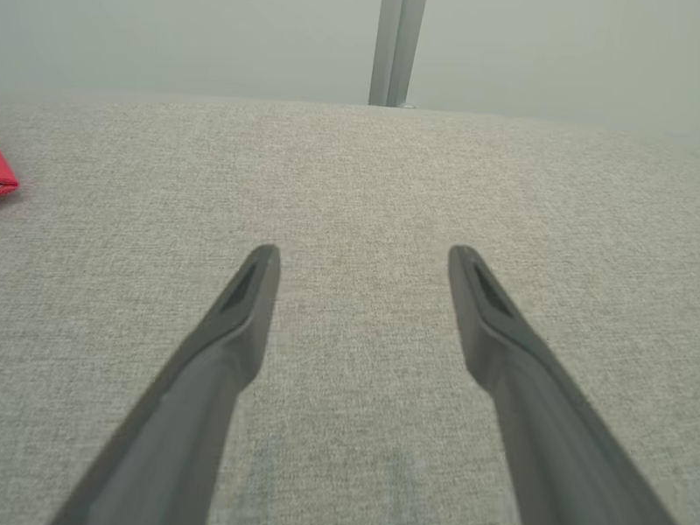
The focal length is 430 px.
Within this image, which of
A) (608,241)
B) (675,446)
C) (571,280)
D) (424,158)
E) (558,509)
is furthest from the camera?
(424,158)

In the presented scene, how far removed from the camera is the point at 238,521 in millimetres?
138

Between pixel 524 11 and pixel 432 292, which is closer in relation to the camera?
pixel 432 292

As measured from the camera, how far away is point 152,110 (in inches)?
13.12

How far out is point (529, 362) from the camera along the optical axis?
7.3 cm

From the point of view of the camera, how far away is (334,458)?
15.3 cm

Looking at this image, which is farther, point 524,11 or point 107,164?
point 524,11

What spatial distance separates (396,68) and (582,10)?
312 millimetres

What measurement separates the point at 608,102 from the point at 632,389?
773mm

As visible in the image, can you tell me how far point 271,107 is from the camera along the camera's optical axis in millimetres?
366

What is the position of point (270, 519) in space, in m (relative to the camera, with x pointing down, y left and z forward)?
(0.082, 0.025, 0.139)

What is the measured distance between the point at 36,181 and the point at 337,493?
0.239 metres

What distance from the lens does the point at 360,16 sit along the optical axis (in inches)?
24.45

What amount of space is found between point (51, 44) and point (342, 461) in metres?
0.727

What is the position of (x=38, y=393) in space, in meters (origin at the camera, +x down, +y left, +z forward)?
(0.048, 0.114, 0.156)

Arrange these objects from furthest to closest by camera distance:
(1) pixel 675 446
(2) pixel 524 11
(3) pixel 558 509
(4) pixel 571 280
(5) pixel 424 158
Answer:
(2) pixel 524 11
(5) pixel 424 158
(4) pixel 571 280
(1) pixel 675 446
(3) pixel 558 509

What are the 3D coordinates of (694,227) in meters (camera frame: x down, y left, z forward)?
(-0.024, -0.233, 0.281)

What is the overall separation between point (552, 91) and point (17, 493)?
860 millimetres

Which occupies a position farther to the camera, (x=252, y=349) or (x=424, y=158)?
(x=424, y=158)

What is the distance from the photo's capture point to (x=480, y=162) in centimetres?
31.5

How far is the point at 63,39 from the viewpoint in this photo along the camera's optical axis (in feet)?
1.923

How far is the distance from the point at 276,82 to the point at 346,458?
641 millimetres

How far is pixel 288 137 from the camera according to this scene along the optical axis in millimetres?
314
